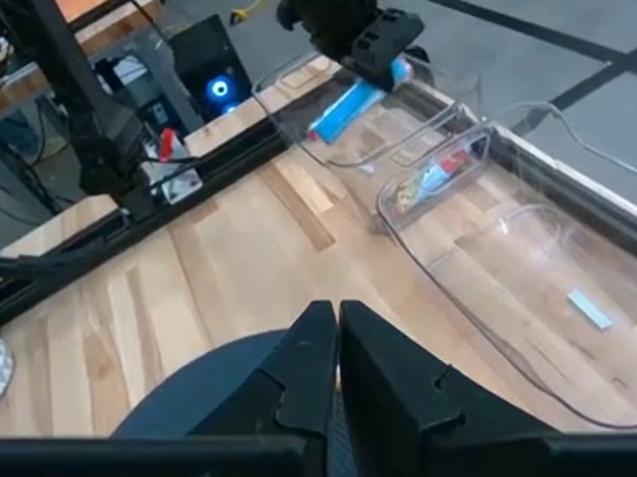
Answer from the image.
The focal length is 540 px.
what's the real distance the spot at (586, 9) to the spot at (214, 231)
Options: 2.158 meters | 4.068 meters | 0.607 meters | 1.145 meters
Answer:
2.158 meters
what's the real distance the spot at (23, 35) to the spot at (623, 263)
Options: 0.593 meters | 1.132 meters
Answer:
0.593 meters
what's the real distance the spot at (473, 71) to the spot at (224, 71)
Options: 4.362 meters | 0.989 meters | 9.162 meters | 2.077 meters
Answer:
0.989 meters
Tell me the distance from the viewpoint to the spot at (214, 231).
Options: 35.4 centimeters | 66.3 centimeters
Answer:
66.3 centimeters
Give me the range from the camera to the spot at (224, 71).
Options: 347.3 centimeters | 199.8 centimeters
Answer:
199.8 centimeters
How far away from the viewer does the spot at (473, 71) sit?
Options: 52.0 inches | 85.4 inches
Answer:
85.4 inches
